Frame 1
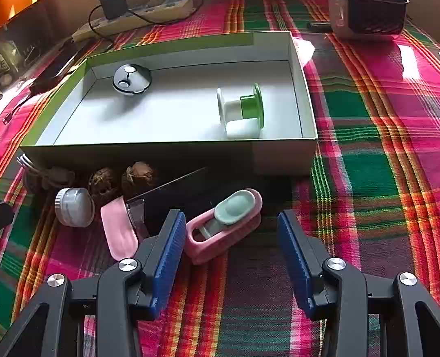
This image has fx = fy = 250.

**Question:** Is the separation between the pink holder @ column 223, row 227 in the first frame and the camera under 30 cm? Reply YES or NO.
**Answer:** YES

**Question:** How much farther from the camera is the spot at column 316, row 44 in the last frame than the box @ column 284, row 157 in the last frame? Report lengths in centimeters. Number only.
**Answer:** 11.4

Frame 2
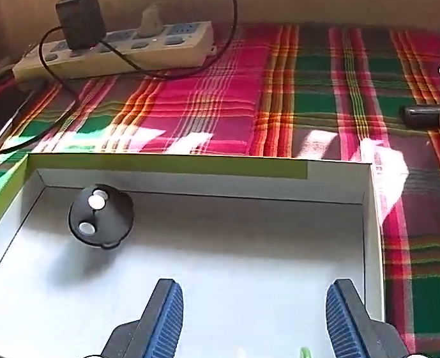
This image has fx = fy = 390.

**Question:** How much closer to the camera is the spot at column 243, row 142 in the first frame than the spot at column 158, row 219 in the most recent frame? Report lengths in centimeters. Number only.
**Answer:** 11.4

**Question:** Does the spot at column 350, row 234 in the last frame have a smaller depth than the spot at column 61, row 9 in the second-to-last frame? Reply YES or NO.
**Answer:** YES

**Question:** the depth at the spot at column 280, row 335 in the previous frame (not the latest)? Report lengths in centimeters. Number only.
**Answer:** 10.9

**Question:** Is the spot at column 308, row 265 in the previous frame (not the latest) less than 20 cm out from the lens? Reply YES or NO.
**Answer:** YES

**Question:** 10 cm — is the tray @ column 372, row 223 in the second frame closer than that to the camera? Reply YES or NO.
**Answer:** NO

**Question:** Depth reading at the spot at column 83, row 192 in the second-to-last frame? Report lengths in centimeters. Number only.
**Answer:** 15.5

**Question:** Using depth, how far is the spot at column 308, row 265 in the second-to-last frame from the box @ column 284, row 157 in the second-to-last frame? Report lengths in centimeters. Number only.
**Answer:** 7.9

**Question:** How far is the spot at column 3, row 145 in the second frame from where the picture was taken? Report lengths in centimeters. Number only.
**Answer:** 35.8

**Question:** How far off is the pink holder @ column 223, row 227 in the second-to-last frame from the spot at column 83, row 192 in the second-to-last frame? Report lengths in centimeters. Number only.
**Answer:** 10.0

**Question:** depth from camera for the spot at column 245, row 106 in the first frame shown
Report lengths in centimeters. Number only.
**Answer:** 17.0

